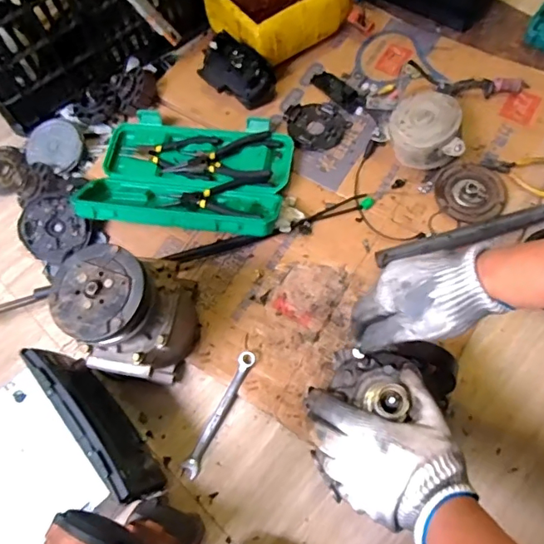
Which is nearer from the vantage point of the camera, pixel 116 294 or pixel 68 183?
pixel 116 294

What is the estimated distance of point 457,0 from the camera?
3.131 feet

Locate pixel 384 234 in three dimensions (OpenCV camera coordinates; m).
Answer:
(0.165, -0.054, 0.732)

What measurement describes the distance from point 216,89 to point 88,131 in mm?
228

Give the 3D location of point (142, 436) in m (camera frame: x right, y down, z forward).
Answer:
(-0.169, 0.214, 0.654)

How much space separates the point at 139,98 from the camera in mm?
817

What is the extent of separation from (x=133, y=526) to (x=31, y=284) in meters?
0.395

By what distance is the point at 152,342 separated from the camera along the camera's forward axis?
570 mm

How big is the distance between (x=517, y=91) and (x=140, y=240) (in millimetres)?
647

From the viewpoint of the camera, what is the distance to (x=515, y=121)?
797mm

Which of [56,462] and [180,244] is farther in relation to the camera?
[180,244]

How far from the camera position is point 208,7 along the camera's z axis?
2.823 ft

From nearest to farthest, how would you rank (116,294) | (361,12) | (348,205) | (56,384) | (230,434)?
(116,294), (56,384), (230,434), (348,205), (361,12)

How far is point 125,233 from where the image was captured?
29.74 inches

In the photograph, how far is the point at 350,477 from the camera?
1.518 ft

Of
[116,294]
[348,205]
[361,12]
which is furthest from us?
[361,12]

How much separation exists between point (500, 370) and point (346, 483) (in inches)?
11.93

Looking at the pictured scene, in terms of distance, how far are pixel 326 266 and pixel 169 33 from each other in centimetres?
39.7

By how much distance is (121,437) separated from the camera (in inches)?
24.03

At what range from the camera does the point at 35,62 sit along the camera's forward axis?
77.5 cm

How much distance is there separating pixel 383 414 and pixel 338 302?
256mm

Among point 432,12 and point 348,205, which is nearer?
point 348,205

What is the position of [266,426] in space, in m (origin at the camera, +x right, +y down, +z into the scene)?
(-0.007, 0.199, 0.648)
